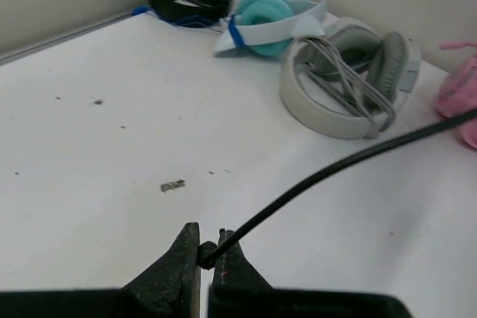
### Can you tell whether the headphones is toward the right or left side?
right

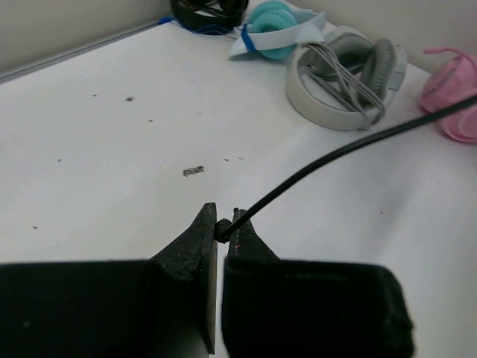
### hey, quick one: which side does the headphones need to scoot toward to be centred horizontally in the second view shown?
left

